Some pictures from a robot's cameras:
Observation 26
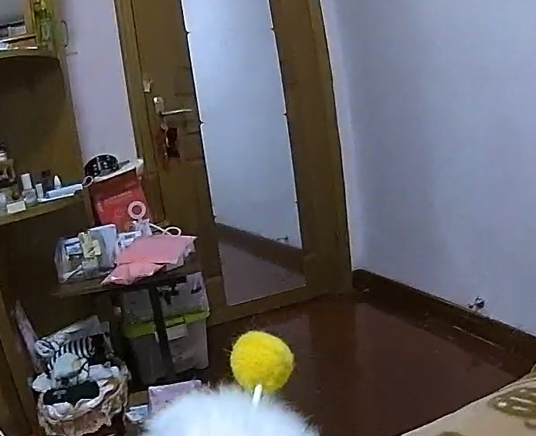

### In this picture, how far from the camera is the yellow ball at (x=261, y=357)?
about 11 centimeters

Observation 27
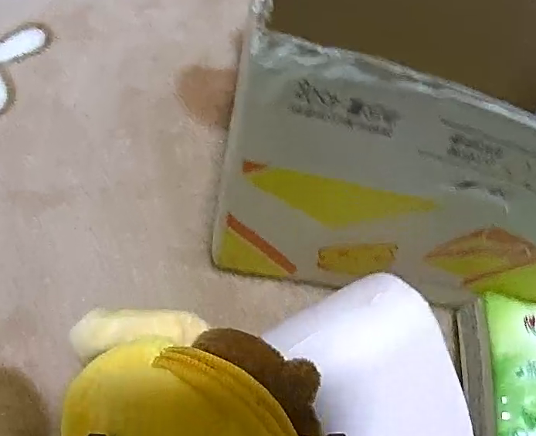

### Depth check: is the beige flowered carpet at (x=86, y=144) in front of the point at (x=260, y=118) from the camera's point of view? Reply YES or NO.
NO

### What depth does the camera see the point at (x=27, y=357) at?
about 16 centimeters

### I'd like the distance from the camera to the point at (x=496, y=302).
about 17 centimeters

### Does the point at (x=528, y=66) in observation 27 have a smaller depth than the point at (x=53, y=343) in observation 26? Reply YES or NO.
YES

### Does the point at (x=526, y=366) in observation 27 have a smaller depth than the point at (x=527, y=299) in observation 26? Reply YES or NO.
YES

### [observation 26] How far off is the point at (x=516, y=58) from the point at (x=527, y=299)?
about 79 centimeters

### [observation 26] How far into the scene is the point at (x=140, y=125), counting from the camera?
about 179 centimeters

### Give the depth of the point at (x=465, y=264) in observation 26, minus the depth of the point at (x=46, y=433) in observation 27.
156 centimeters

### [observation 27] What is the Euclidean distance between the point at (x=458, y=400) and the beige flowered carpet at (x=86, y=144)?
about 19 centimeters

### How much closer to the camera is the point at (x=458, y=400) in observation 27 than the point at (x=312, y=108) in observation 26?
201 centimeters

